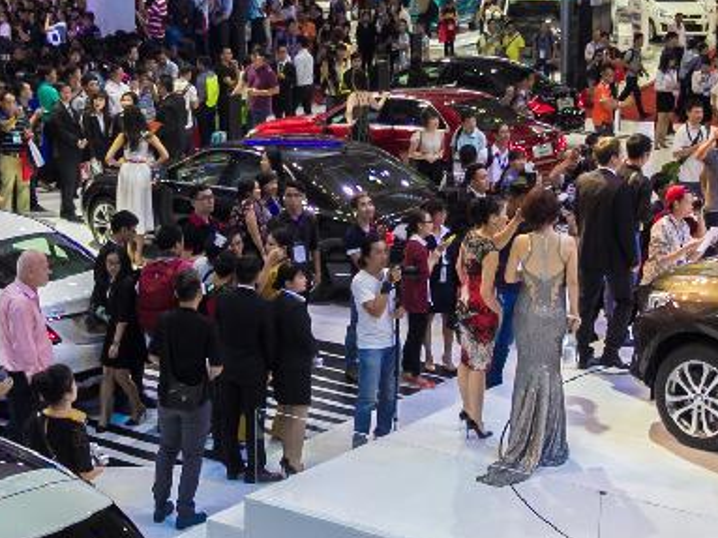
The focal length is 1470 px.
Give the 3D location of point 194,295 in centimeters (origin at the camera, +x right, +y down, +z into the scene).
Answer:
(-94, 15, 835)

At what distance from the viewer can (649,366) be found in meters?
8.90

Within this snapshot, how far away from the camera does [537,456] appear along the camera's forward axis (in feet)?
26.9

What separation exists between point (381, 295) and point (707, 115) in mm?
13542

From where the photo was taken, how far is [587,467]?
8.48 meters

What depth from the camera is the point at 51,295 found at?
10.1 metres

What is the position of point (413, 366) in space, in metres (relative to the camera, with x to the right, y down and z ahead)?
(0.41, 0.74, 11.13)

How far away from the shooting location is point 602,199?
10.4m

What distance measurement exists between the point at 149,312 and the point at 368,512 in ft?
8.73

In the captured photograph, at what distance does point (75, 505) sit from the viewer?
594 centimetres

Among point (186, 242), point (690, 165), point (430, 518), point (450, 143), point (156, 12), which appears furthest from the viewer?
point (156, 12)

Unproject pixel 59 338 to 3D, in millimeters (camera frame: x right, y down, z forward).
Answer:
(-2069, 480, 10109)

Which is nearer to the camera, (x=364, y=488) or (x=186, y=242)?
(x=364, y=488)

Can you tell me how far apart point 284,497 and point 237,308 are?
1351 millimetres

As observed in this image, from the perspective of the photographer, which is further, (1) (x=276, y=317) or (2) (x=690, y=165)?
(2) (x=690, y=165)

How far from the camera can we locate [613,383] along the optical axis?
10.1 m

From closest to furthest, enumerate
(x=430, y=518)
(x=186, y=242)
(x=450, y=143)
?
(x=430, y=518) < (x=186, y=242) < (x=450, y=143)

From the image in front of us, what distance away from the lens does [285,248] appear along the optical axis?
32.2ft

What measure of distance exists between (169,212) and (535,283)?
6762 millimetres

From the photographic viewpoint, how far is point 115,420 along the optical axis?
10525mm

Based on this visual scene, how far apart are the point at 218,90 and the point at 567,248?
40.4 feet

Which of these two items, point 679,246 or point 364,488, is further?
point 679,246

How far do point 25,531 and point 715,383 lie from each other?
447 cm
